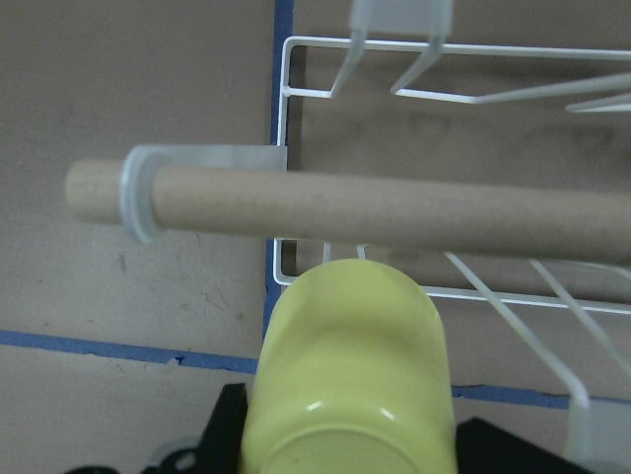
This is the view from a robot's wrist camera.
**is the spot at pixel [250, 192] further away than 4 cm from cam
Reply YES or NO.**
YES

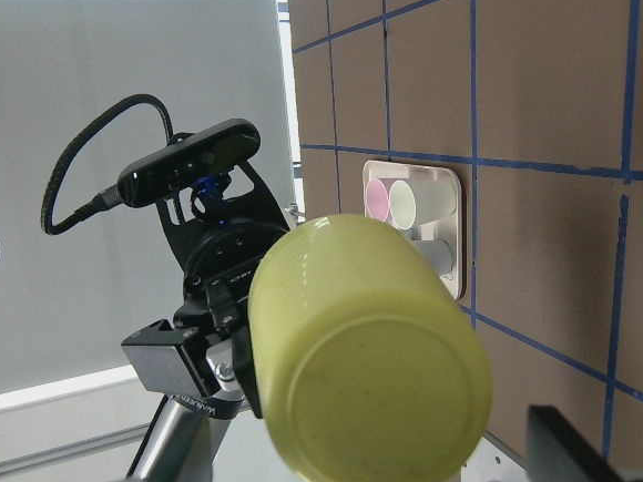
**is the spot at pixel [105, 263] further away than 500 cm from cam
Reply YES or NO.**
NO

